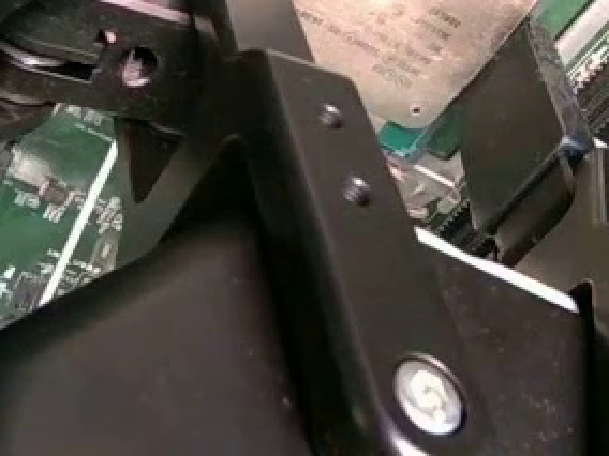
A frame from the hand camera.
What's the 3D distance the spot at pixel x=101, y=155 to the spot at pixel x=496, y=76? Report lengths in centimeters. Around 8.4 cm.
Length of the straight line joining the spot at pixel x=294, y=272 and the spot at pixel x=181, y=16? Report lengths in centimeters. Just about 4.9 cm.
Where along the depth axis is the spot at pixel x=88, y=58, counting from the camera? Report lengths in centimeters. Approximately 10.8 cm.
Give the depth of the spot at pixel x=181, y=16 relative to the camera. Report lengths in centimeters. Estimated at 11.1 cm.
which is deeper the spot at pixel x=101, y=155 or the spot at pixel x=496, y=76 The spot at pixel x=101, y=155 is deeper.
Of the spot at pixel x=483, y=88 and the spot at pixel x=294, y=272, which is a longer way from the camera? The spot at pixel x=483, y=88, by depth.
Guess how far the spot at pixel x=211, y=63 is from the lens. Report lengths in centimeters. Its depth is about 10.3 cm.
